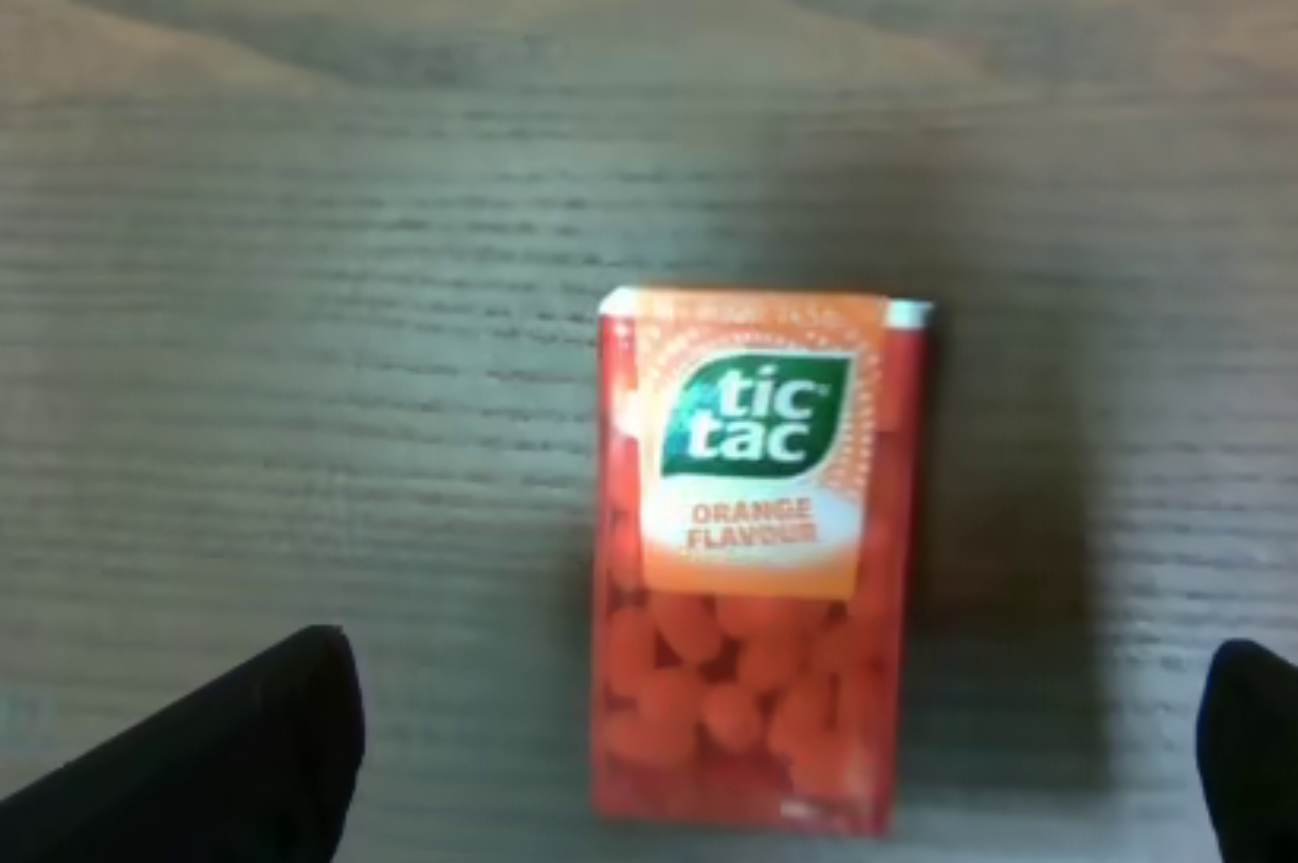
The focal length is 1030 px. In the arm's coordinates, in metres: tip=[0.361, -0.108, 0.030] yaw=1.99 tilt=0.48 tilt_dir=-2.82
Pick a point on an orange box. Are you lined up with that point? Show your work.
Orange box: at (760, 559)
Spot straight below the gripper: (762, 638)
Error right in the picture ≈ 0.000 m
Error up in the picture ≈ 0.009 m
Picture right, in the arm's axes = (cos(yaw), sin(yaw)) = (cos(1.99), sin(1.99)) = (-0.407, 0.913)
Picture up, in the arm's axes = (-sin(yaw), cos(yaw)) = (-0.913, -0.407)
Move = error right * picture right + error up * picture up = 0.000 * (-0.407, 0.913) + 0.009 * (-0.913, -0.407) = (-0.008, -0.004) m
Target = tip + move = (0.361, -0.108) + (-0.008, -0.004) = (0.353, -0.112) m
Distance to move = sqrt((-0.008)^2 + (-0.004)^2) = 0.009 m
Lined up (within 0.02 m)? 0.009 < 0.02, so yes
